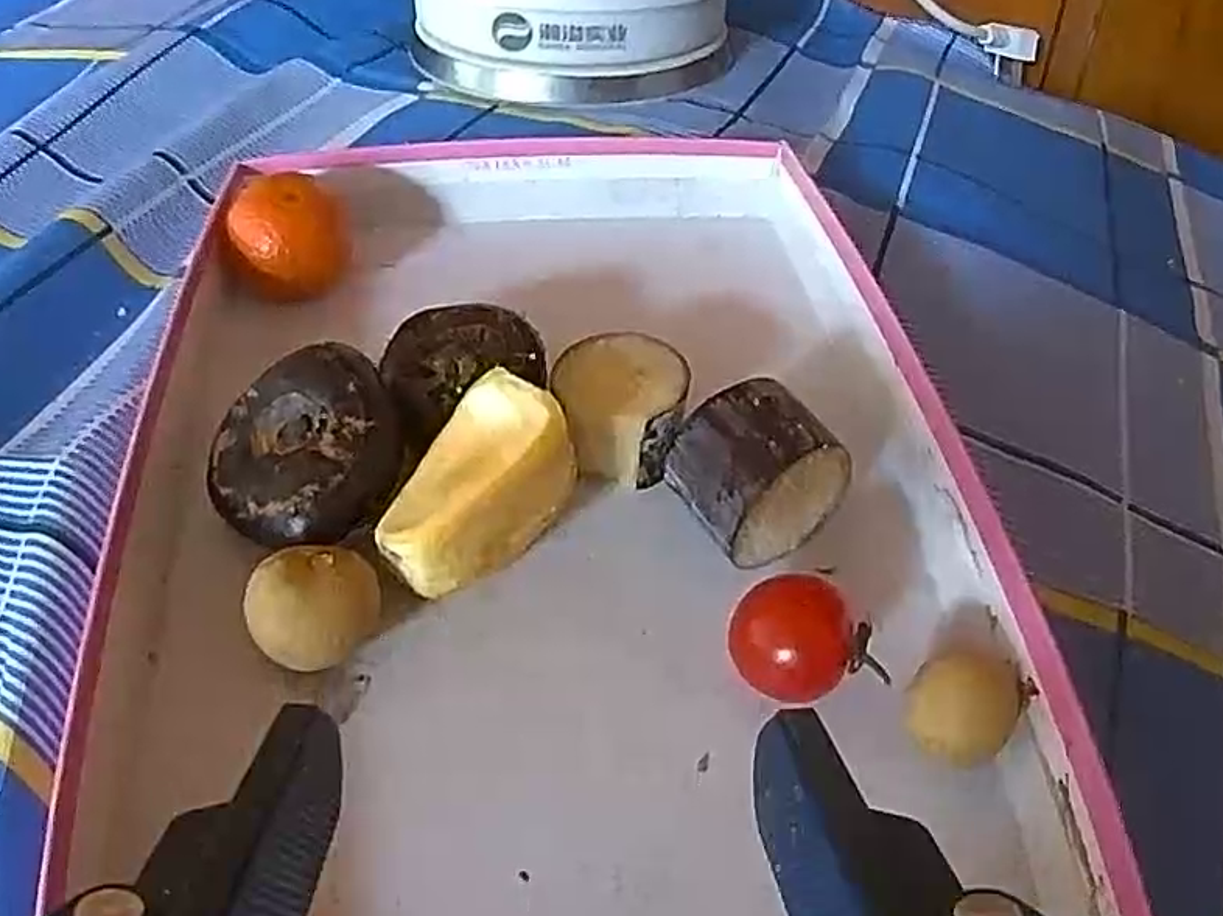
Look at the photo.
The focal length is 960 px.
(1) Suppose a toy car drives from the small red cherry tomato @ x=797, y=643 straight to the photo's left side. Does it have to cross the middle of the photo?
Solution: yes
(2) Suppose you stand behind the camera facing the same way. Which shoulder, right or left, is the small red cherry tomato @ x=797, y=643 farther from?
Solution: left
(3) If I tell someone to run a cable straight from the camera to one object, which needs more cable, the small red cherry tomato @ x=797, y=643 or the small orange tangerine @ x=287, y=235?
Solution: the small orange tangerine
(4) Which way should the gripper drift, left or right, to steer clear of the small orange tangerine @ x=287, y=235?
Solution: right
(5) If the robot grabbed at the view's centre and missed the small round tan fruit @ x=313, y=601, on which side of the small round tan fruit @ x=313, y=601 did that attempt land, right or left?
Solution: right
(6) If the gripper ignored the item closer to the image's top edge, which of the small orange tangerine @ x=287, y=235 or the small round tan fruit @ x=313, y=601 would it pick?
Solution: the small round tan fruit
